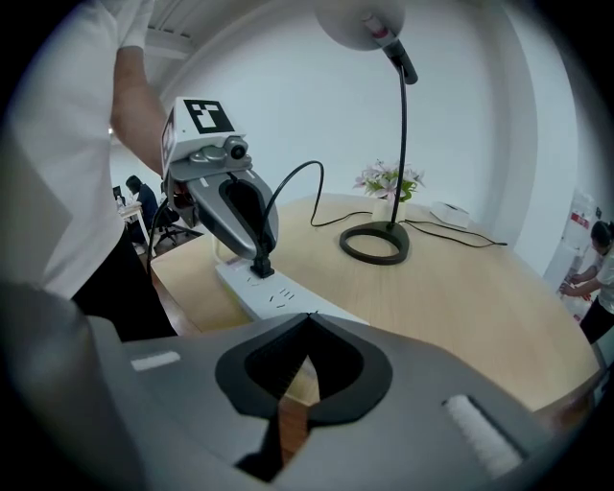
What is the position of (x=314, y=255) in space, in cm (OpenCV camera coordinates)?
(1.0, 2.2, 27.1)

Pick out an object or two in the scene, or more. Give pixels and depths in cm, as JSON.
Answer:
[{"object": "strip", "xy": [278, 294], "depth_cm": 14.2}, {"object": "black plug", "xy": [261, 268], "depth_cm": 15.7}]

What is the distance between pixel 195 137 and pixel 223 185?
0.183 ft

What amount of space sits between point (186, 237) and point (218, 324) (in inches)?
121.19

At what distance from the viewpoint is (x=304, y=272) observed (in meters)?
0.229

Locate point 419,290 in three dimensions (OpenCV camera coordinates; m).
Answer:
(0.168, 0.070, 0.183)

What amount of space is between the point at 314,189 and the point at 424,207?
2.373 feet

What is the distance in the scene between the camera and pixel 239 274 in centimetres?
16.7

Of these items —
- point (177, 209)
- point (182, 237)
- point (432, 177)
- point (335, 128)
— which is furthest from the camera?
point (182, 237)

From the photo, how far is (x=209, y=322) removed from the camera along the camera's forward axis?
0.141 m

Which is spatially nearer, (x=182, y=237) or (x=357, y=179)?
(x=357, y=179)

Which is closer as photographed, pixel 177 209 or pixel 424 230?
pixel 177 209

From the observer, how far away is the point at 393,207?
1.088 feet

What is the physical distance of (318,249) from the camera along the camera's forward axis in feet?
0.946

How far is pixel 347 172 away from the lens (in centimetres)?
86.2

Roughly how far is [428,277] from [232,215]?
11.94 inches

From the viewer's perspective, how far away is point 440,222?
0.466m

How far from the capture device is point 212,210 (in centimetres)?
12.0
